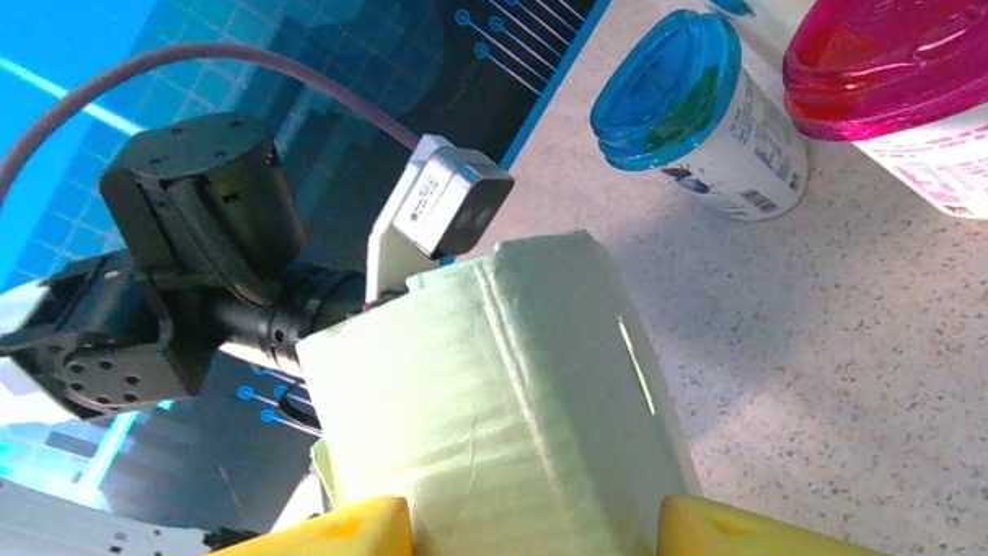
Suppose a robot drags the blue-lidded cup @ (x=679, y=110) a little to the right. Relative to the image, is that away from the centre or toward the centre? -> away from the centre
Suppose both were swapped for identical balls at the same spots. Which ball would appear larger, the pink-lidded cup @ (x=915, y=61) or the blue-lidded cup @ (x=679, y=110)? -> the pink-lidded cup
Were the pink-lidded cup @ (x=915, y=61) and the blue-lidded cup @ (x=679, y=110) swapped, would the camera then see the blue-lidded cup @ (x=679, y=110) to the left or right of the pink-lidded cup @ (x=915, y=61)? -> right
